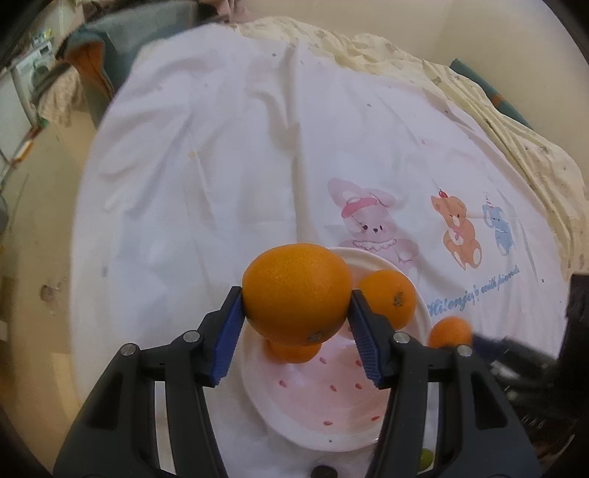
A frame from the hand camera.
1. Checking: how far is point column 207, row 268 from my camera right now?
A: 321 millimeters
B: 187 millimeters
C: 549 millimeters
D: 940 millimeters
B
2. Point column 457, row 242 vs point column 126, row 254: is the first one nearer the camera?
A: No
B: Yes
A
3. Relative to the camera, is point column 178, row 263 farther off than point column 270, row 273?
A: No
B: Yes
B
4. camera to point column 349, row 374 distance pls
A: 186 millimeters
B: 378 millimeters
A
5. From the camera, how far is point column 316, row 111?
A: 568 millimeters
B: 335 millimeters
C: 1627 millimeters
D: 961 millimeters
B
6. How far do you reckon point column 207, row 268 is from point column 126, row 254?
A: 200 millimeters
B: 124 millimeters
C: 77 millimeters
C
